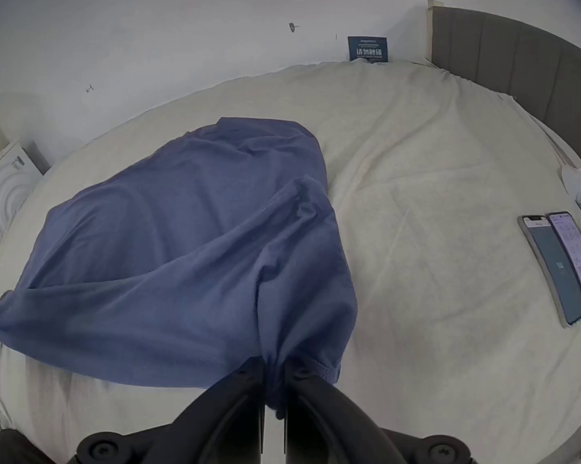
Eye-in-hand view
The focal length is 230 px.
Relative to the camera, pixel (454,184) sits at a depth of 23.6 centimetres.
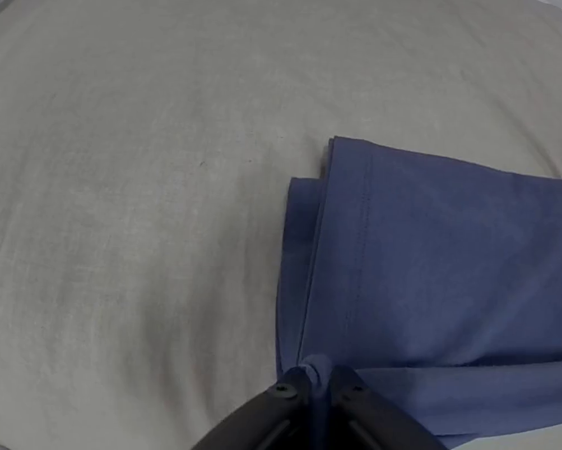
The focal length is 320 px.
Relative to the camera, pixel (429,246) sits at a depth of 15.3 centimetres.
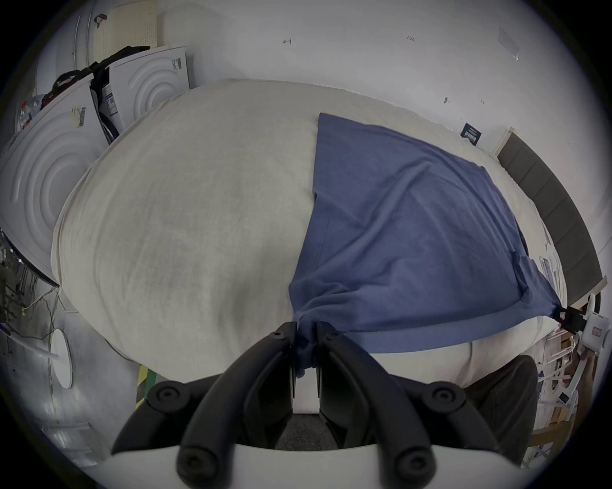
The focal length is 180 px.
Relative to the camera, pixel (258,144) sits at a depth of 27.9 centimetres.
